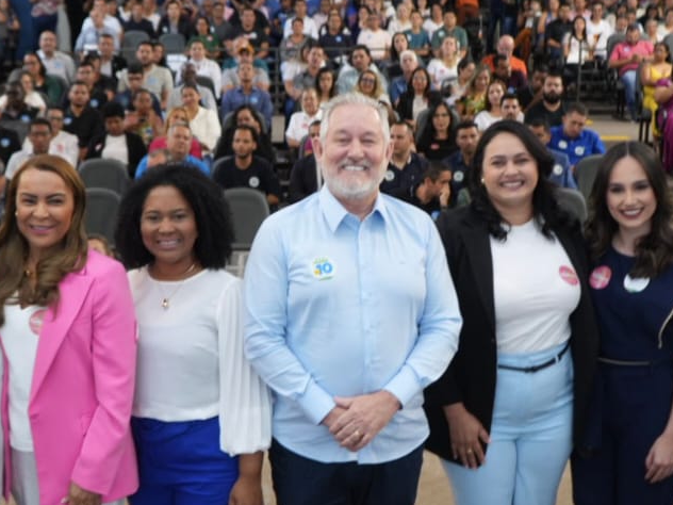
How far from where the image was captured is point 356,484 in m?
2.95

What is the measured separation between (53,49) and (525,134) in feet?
32.9

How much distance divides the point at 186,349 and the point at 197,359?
0.04 m

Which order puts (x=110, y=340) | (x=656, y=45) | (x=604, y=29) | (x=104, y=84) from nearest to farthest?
(x=110, y=340)
(x=104, y=84)
(x=656, y=45)
(x=604, y=29)

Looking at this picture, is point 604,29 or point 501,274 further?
point 604,29

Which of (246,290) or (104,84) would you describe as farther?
(104,84)

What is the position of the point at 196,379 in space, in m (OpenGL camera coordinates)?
(-0.34, -0.31, -2.92)

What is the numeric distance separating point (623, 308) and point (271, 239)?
950mm

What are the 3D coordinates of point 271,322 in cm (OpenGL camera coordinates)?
(-16, -17, -285)

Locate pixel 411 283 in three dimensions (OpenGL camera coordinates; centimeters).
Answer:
(18, -8, -289)

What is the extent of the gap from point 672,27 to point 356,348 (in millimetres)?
12868

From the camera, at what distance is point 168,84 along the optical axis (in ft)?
35.6

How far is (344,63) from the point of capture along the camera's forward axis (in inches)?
483

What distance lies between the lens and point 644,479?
318cm

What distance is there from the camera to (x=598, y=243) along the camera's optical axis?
10.4 feet

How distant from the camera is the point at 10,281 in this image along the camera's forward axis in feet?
9.29

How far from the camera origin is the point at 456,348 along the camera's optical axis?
118 inches

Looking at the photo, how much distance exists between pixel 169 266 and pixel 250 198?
399 centimetres

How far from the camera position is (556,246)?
311 centimetres

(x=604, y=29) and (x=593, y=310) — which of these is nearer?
(x=593, y=310)

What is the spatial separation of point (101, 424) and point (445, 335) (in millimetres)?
857

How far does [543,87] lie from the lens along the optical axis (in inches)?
345

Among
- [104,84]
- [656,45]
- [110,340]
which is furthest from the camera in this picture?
[656,45]
